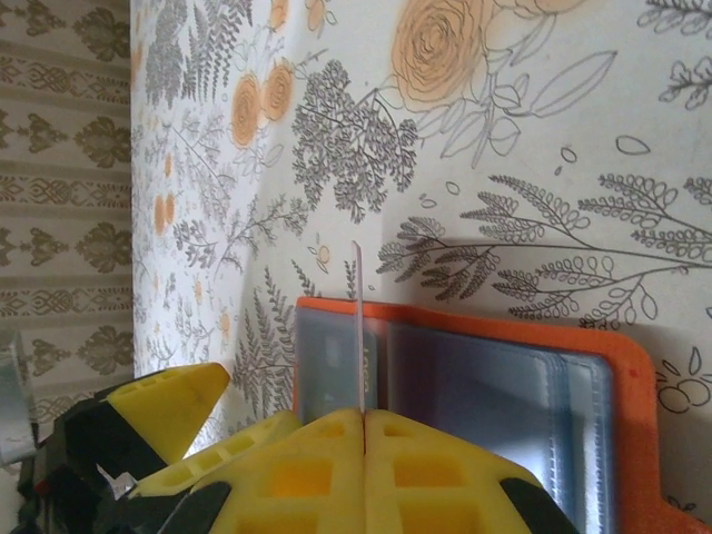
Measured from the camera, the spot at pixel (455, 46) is 0.12 m away.
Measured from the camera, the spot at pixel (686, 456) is 0.08 m away.
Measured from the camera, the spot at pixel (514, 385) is 0.11 m away.
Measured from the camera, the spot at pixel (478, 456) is 0.07 m away.
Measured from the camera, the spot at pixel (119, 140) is 0.59 m away.
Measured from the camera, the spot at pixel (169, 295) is 0.39 m away.
